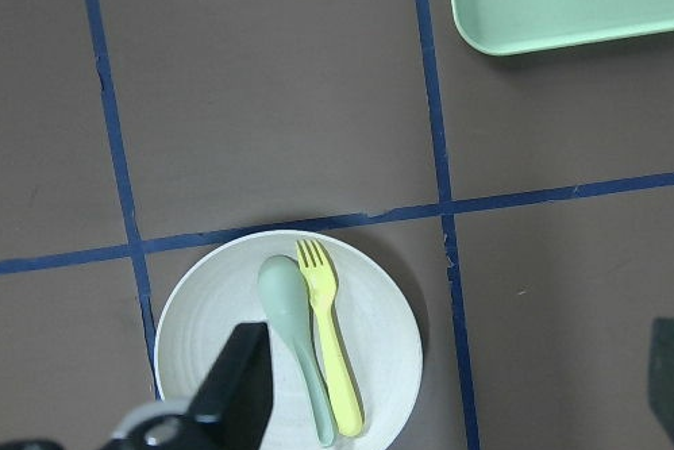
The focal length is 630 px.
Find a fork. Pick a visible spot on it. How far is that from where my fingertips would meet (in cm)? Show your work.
Where the fingertips would meet: at (459, 337), depth ~ 15.9 cm
Fork: at (316, 268), depth ~ 48.1 cm
Forward = object depth - fingertip depth = 48.1 - 15.9 = 32.2 cm
Right of the fingertips ~ -8.5 cm
Down from the fingertips ~ 2.5 cm
Total distance = sqrt(forward**2 + right**2 + down**2) = sqrt(32.2**2 + (-8.5)**2 + 2.5**2) = 33.4 cm
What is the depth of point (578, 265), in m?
0.49
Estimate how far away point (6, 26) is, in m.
0.46
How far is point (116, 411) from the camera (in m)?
0.50
